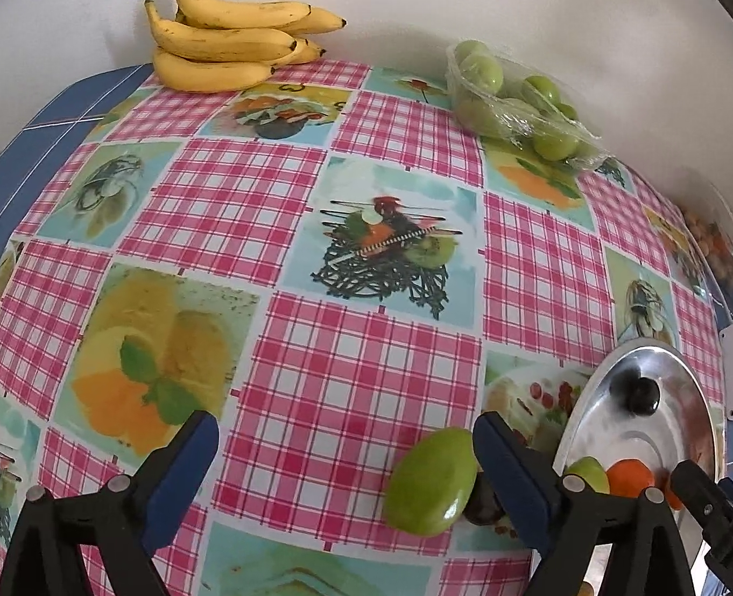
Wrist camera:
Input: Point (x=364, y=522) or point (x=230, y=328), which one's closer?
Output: point (x=364, y=522)
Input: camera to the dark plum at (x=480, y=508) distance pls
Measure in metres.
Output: 0.124 meters
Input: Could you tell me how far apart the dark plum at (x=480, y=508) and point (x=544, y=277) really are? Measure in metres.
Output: 0.157 meters
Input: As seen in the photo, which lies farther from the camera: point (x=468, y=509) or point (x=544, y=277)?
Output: point (x=544, y=277)
